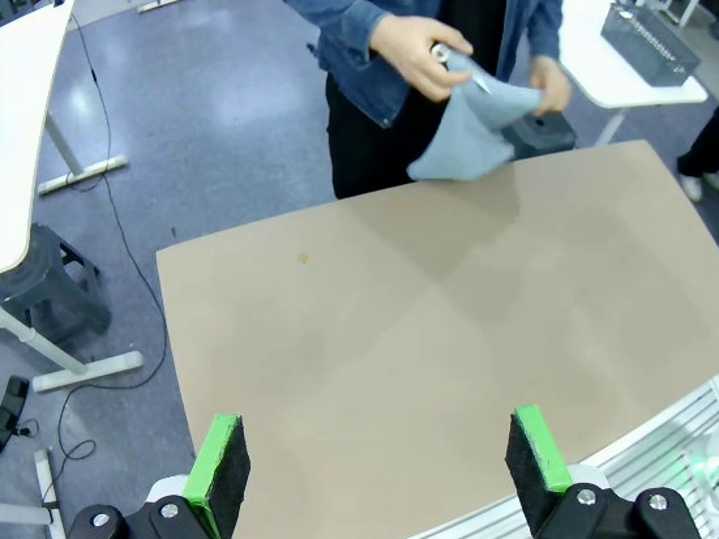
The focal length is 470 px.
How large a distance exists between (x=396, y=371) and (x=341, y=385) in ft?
0.300

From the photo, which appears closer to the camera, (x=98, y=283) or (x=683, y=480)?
(x=683, y=480)

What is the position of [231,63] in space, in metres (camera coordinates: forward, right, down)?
(2.409, -0.716, -1.151)

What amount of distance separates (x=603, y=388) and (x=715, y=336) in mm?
345

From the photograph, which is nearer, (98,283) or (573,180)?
(573,180)

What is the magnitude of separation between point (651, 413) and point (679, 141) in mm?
2404

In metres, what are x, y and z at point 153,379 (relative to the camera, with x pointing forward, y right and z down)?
(1.579, -0.752, 0.389)

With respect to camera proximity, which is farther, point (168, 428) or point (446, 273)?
point (168, 428)

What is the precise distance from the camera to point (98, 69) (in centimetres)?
239.7

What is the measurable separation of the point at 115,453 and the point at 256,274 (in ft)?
3.686

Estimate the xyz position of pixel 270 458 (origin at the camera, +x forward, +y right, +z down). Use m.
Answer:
(0.669, -0.136, 0.284)

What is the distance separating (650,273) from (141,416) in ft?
5.305

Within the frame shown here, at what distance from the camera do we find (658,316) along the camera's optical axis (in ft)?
2.687

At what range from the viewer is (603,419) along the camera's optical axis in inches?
28.21

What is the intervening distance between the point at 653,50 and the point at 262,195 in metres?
1.581

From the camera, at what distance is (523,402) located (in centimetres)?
72.9

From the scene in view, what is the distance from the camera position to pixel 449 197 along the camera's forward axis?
918 millimetres

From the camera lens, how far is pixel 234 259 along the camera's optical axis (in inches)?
32.55

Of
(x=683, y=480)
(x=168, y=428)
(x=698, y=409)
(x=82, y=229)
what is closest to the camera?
(x=683, y=480)

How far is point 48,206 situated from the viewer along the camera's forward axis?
191.0 centimetres

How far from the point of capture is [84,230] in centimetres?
185.8

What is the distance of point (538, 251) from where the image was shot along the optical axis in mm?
869

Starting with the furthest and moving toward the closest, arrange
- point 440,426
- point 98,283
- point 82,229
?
1. point 82,229
2. point 98,283
3. point 440,426
